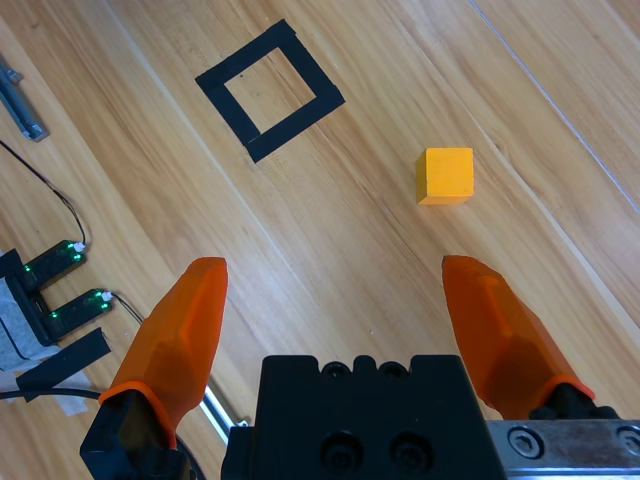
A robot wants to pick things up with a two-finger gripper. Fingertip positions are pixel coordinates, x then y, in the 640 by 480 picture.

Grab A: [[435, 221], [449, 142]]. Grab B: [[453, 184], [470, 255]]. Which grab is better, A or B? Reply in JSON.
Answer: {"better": "A", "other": "finger_hits_object"}

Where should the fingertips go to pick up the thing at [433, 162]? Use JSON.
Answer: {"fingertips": [[394, 179], [482, 182]]}

